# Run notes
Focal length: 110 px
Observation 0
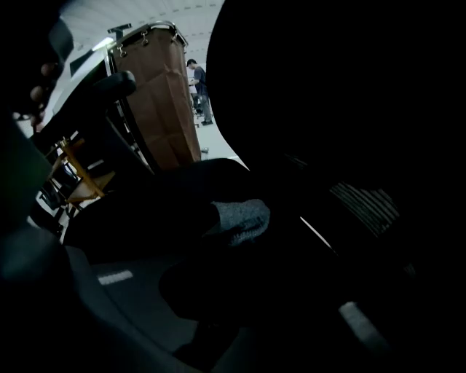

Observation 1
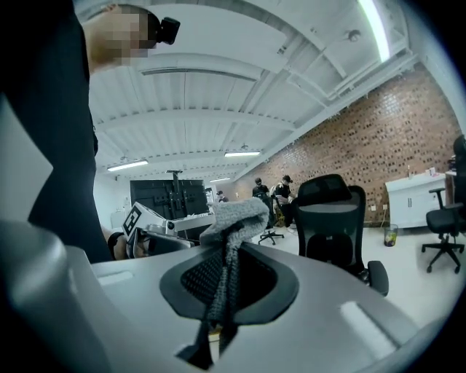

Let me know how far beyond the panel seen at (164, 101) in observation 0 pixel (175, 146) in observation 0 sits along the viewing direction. Depth difference is 18.6 centimeters.
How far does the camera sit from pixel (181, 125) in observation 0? 49.5 centimeters.
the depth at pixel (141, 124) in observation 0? Around 42.0 centimeters.
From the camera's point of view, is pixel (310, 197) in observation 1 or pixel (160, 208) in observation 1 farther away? That would be pixel (160, 208) in observation 1.
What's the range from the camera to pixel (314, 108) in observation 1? It's roughly 200.9 centimeters from the lens.
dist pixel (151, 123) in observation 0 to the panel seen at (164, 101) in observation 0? Approximately 13.4 centimeters.
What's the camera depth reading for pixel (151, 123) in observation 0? Estimated at 44.9 centimeters.
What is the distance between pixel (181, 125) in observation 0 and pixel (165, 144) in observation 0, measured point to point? 16.3 centimeters or so.
